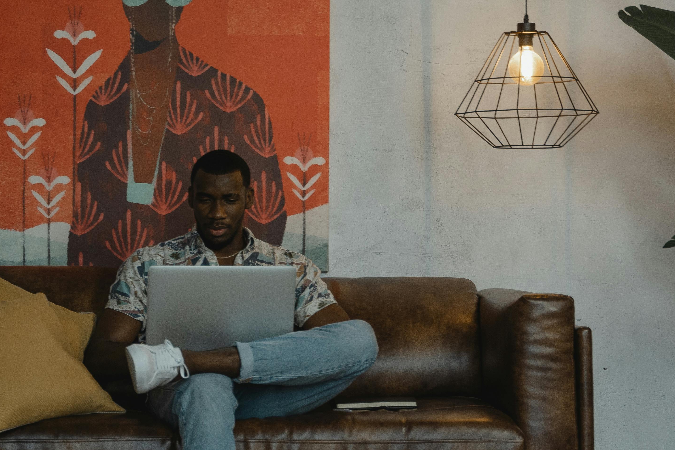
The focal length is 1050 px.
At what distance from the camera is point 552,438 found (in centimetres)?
256

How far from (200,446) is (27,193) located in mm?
1241

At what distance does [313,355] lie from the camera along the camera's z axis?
97.4 inches

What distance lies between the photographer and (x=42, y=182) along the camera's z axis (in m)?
3.16

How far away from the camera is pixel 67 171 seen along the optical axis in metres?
3.17

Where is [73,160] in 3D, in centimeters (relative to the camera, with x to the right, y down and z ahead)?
(-82, -20, 318)

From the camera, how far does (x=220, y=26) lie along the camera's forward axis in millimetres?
3245

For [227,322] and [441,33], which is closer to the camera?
[227,322]

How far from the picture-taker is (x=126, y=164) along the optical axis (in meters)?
3.20

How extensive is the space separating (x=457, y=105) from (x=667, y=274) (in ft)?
2.80

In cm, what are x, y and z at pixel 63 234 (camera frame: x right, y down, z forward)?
(-84, 3, 317)

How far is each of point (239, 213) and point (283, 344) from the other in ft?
1.92

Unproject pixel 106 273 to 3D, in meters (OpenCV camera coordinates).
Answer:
(-0.67, 0.14, 2.98)

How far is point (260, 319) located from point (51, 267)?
0.85 meters

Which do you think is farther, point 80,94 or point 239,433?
point 80,94

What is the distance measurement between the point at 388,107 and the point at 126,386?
47.8 inches

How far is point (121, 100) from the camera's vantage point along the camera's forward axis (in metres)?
3.20

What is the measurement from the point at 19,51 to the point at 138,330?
3.33 feet

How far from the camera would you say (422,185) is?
10.9 feet

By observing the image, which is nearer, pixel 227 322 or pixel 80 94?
pixel 227 322

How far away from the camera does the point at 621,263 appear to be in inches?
133
